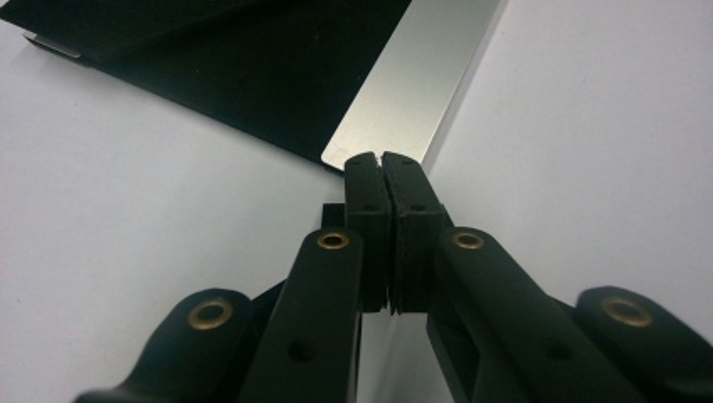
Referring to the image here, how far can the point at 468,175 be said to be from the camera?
0.114m

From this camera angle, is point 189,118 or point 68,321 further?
point 189,118

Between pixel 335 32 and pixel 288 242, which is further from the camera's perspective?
pixel 335 32

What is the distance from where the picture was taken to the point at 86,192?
0.389 ft

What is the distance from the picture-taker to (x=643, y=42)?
0.131m

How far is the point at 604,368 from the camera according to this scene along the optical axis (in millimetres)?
47

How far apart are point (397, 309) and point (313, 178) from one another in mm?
49

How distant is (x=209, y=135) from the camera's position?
12.5cm

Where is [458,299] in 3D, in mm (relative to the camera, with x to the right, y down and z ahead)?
(18, 17, 65)

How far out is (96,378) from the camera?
97 mm

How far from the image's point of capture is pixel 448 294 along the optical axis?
69 mm

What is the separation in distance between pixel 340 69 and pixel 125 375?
0.371 feet

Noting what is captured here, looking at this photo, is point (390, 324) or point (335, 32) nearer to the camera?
point (390, 324)

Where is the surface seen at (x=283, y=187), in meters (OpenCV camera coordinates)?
(-0.023, -0.005, 0.116)

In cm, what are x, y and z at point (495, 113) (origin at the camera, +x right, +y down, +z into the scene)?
(4.7, -3.0, 12.3)

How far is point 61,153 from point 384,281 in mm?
121

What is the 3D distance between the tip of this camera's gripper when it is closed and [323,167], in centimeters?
1.8

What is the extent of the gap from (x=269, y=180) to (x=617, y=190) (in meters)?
0.108

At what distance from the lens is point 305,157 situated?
0.388 feet

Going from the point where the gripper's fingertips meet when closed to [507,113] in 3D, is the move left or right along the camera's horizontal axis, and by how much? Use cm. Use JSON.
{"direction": "right", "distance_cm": 4.6}

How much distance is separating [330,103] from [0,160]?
115mm

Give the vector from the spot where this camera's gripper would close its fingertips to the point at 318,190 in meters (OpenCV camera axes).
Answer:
(-0.017, 0.001, 0.007)

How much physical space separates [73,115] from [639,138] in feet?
0.637

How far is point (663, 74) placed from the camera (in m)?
0.125

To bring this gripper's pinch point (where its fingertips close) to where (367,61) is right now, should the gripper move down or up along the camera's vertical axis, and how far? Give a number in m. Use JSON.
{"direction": "up", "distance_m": 0.047}
